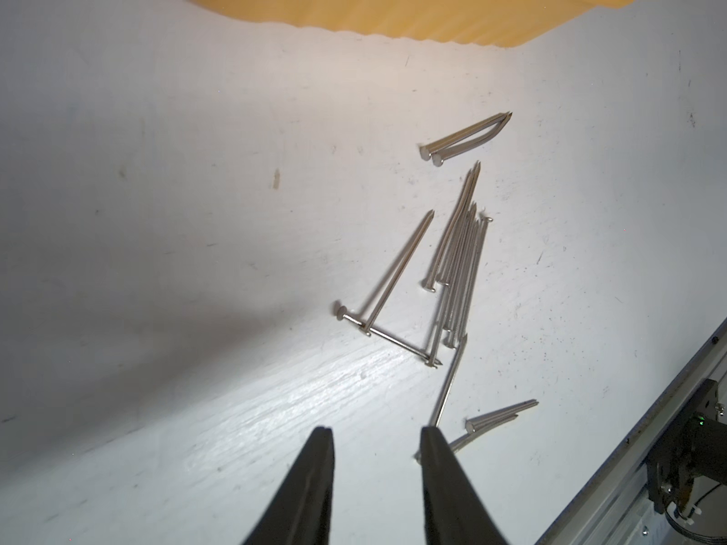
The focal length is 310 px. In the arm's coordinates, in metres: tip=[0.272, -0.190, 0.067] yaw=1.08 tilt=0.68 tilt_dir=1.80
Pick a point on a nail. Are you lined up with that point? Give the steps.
Nail: pixel (426, 222)
Where the gripper would land, going straight down: (319, 377)
Error right in the image ~ 0.062 m
Error up in the image ~ 0.071 m
Image right, in the arm's axes = (cos(yaw), sin(yaw)) = (cos(1.08), sin(1.08)) = (0.471, 0.882)
Image up, in the arm's axes = (-sin(yaw), cos(yaw)) = (-0.882, 0.471)
Move = error right * image right + error up * image up = 0.062 * (0.471, 0.882) + 0.071 * (-0.882, 0.471) = (-0.033, 0.088) m
Goal = tip + move = (0.272, -0.190) + (-0.033, 0.088) = (0.239, -0.102) m
Length of the move = sqrt((-0.033)**2 + 0.088**2) = 0.094 m
Lined up (within 0.02 m)? 0.094 >= 0.02, so no
